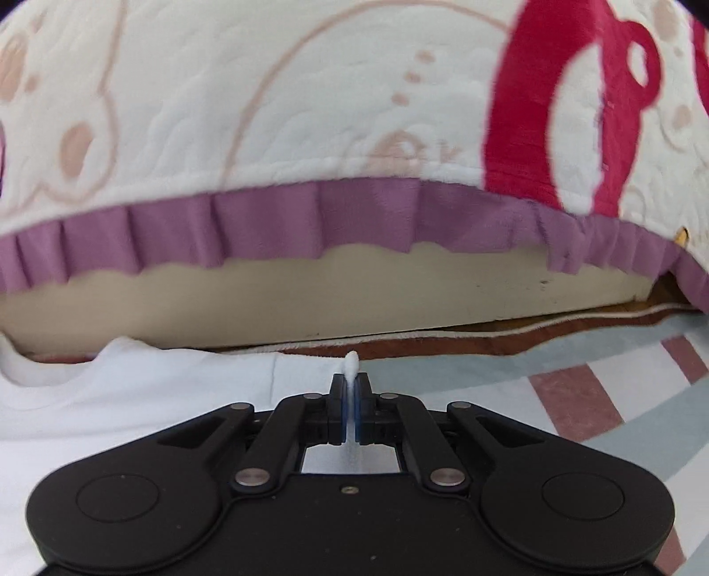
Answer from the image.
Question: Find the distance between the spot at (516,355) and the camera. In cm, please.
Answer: Around 24.2 cm.

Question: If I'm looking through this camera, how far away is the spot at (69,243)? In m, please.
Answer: Estimated at 0.160 m.

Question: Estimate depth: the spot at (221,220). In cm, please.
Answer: 17.3 cm.

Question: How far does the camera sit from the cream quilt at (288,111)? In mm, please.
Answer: The depth is 144 mm.

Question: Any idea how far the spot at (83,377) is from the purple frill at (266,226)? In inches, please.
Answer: Around 8.0 in, point to point.

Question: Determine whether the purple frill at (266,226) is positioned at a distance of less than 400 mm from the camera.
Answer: yes

